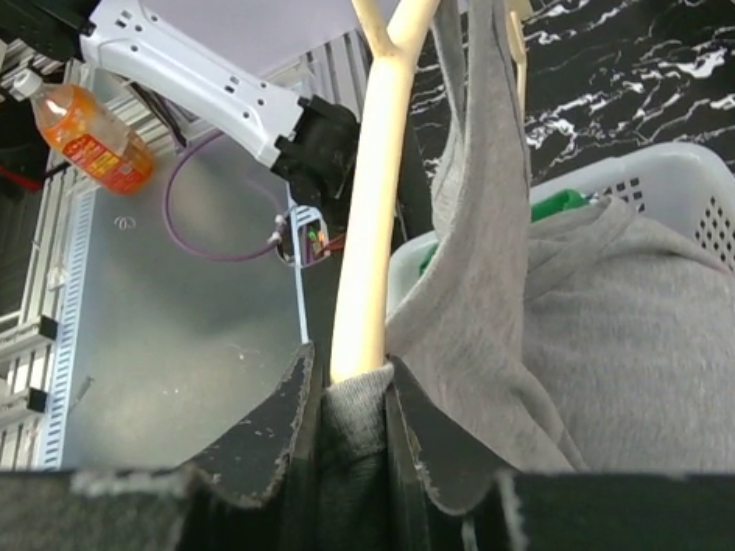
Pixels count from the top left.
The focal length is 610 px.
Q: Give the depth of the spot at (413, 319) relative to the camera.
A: 0.167 meters
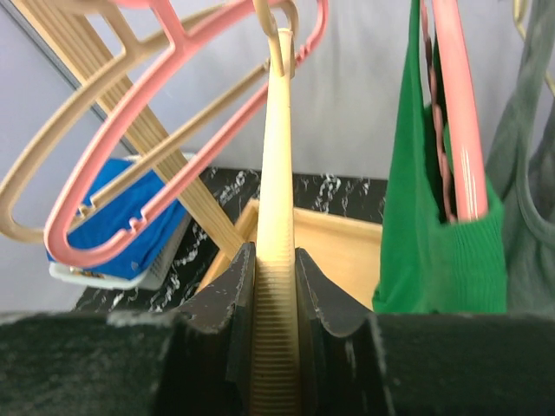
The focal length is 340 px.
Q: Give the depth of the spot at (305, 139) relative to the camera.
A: 0.719 meters
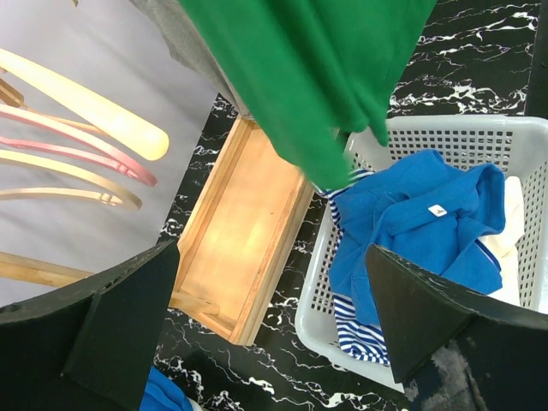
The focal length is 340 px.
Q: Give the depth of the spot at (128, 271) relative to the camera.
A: 0.103 meters
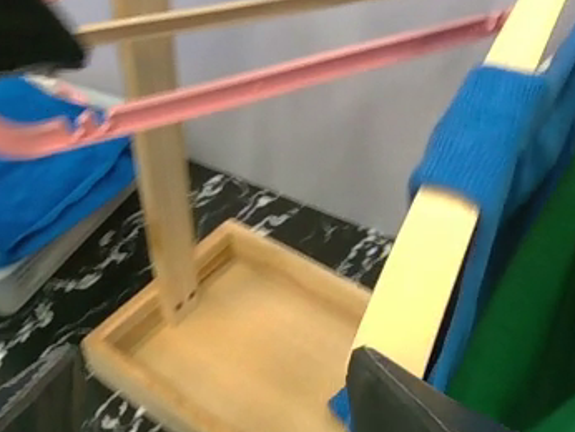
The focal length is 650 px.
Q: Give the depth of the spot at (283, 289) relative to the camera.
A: 0.755 meters
